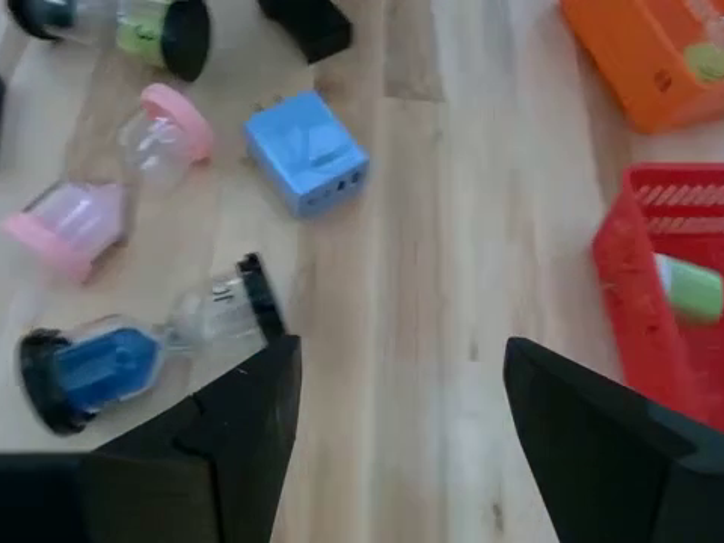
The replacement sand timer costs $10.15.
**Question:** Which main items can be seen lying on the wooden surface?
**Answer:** Hourglasses, a blue block, a black object, a red basket and an orange container

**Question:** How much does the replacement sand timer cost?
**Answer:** $10.15

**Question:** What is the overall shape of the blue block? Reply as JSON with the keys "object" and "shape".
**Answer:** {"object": "blue block", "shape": "box-like"}

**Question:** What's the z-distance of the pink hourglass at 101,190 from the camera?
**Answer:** Looks like 9.1 in.

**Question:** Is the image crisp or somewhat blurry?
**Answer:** Somewhat blurry

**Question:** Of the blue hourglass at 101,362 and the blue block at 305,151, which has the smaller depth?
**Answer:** Pretty sure it's the blue hourglass.

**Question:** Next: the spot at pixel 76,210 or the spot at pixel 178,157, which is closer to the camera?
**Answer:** It looks like the spot at pixel 76,210 is nearer.

